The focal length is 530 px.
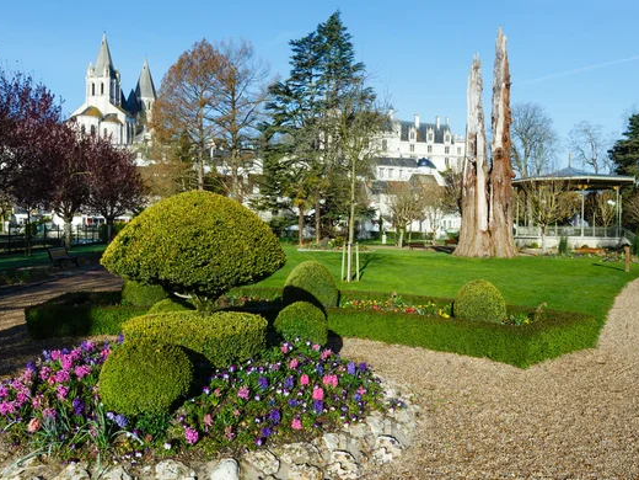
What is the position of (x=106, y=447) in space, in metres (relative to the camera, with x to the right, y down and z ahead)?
(-1.78, 1.73, 4.45)

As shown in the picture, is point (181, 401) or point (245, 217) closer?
point (181, 401)

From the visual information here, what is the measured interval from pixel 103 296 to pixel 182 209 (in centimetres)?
618

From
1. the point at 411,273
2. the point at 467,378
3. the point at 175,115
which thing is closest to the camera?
the point at 467,378

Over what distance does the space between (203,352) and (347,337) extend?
4328mm

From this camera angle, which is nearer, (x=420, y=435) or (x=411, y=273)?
(x=420, y=435)

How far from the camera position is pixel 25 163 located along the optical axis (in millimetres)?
19060

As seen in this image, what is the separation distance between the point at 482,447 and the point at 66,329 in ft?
24.4

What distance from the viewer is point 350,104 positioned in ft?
62.1

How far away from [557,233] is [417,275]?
73.9 feet

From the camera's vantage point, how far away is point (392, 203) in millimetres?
46410

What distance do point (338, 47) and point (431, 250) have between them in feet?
55.0

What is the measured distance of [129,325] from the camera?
6110 millimetres

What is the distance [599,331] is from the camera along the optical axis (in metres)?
10.2

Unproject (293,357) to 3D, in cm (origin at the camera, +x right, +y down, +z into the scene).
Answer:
(-31, 139, 624)

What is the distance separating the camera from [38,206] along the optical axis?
2865 centimetres

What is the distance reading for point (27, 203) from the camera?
23.3 m

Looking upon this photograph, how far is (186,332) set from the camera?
5.77 meters

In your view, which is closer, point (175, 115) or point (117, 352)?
point (117, 352)

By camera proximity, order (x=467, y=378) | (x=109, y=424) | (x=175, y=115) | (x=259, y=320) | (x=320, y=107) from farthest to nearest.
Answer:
(x=320, y=107) > (x=175, y=115) > (x=467, y=378) > (x=259, y=320) > (x=109, y=424)

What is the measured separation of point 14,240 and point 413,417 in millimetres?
32743

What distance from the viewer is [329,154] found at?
2581 centimetres

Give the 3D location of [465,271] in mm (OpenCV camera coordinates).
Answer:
(5377, 1155, 19273)
